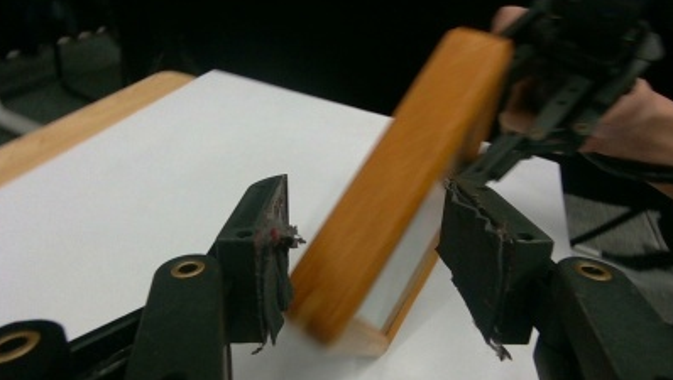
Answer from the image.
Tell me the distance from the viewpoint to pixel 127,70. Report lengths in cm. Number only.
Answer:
145.9
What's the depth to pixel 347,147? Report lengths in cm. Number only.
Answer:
43.8
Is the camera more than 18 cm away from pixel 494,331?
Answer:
No
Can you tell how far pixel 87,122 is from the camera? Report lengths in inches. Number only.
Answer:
17.7
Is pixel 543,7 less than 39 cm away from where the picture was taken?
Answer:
Yes
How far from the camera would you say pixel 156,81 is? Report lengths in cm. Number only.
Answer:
55.3
